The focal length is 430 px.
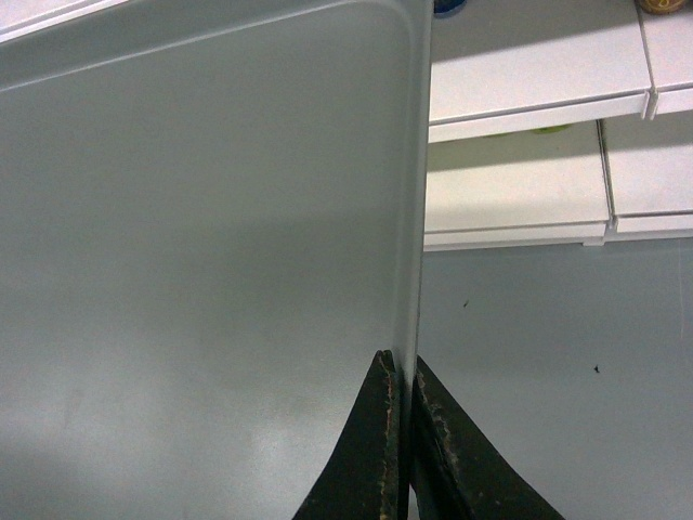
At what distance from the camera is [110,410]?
126 mm

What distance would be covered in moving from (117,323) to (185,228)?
0.120ft

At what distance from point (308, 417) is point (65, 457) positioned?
0.078 metres

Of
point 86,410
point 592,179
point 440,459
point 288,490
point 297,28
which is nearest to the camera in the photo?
point 440,459

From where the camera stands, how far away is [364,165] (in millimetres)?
130

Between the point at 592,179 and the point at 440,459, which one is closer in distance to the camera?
the point at 440,459

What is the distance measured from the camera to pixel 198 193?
14.5 centimetres

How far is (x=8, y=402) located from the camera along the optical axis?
0.462 feet

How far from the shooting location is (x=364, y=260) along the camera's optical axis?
11.8 centimetres

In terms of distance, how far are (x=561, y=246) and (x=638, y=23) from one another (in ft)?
1.392

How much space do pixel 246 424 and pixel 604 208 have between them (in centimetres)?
83.2

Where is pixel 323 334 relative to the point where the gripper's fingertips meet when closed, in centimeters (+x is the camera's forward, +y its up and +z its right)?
(1.4, 0.5, -1.7)

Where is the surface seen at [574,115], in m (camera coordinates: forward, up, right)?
(0.587, 0.207, 0.299)

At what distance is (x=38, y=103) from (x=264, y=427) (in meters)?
0.195

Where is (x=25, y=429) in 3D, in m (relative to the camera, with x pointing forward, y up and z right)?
(0.135, -0.051, -0.103)

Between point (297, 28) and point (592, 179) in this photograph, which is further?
point (592, 179)

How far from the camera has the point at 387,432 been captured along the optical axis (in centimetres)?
7.3

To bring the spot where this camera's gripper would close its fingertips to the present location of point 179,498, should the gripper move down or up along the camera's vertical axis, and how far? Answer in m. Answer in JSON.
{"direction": "down", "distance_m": 0.038}

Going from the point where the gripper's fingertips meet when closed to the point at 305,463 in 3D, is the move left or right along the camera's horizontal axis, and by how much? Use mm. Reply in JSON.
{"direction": "left", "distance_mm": 21}

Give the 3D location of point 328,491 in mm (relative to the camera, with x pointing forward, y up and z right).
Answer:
(61, -32, -4)

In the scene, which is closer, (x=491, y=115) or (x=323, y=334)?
(x=323, y=334)

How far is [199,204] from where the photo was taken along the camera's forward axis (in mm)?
143

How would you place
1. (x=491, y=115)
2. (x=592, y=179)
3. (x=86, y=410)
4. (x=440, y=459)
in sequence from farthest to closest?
(x=592, y=179)
(x=491, y=115)
(x=86, y=410)
(x=440, y=459)

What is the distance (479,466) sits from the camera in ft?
0.218

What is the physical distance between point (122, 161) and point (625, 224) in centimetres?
83.3

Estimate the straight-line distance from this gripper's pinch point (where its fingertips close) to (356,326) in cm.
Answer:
1.6

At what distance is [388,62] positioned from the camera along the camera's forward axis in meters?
0.140
